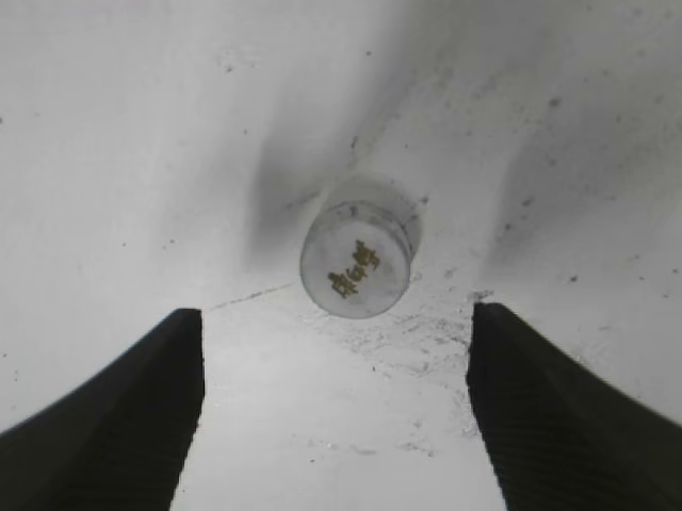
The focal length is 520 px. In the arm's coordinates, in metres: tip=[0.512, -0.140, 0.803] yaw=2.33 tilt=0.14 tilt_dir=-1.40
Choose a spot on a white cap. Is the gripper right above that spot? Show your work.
White cap: pixel (357, 260)
Going straight down, the gripper lands at: (346, 300)
Error right in the image ≈ 0.003 m
Error up in the image ≈ 0.012 m
Image right, in the arm's axes = (cos(yaw), sin(yaw)) = (cos(2.33), sin(2.33)) = (-0.688, 0.725)
Image up, in the arm's axes = (-sin(yaw), cos(yaw)) = (-0.725, -0.688)
Move = error right * image right + error up * image up = 0.003 * (-0.688, 0.725) + 0.012 * (-0.725, -0.688) = (-0.011, -0.006) m
Goal = tip + move = (0.512, -0.140) + (-0.011, -0.006) = (0.501, -0.146) m
Length of the move = sqrt((-0.011)^2 + (-0.006)^2) = 0.013 m
Lined up (within 0.02 m)? 0.013 < 0.02, so yes
